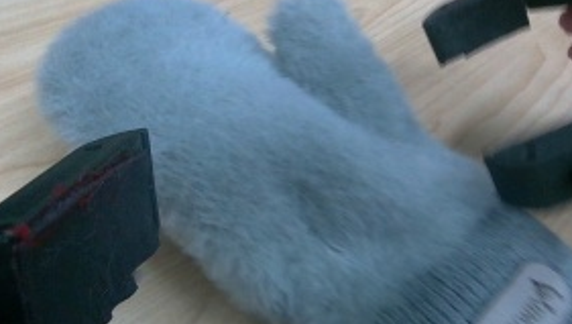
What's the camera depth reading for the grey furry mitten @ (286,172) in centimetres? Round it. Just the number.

14

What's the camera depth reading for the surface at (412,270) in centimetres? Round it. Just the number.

13

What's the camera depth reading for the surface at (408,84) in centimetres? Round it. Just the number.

26

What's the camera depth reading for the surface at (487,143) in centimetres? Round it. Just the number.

24

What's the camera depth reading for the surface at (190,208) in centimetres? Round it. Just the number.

14

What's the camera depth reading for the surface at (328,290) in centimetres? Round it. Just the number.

13

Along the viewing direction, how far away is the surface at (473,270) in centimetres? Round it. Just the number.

13

